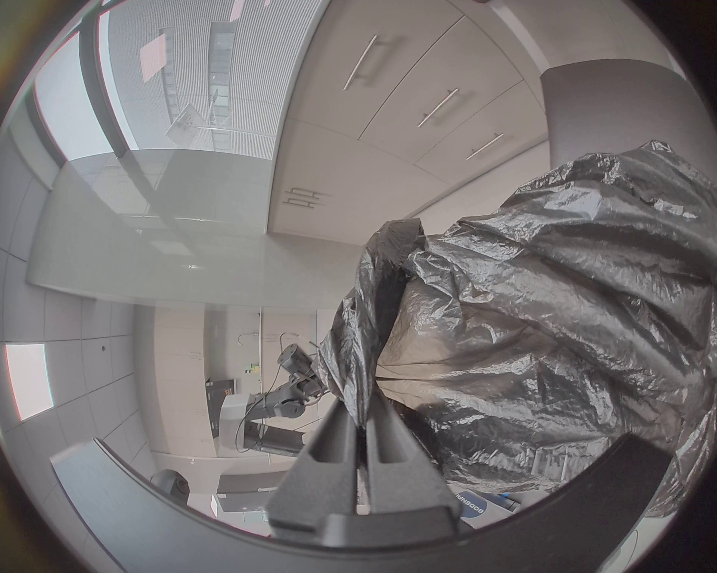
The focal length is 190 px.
The z-distance from the camera to point (283,175) is 0.65 m.
The photo places point (329,242) at a depth of 1.27 m.
The extra depth of point (273,313) over point (347,250) is 1.06 m.
Of point (269,375) and point (326,137), the one in front from the camera's view is point (326,137).
Point (297,305) sits 1.12 m from the camera.
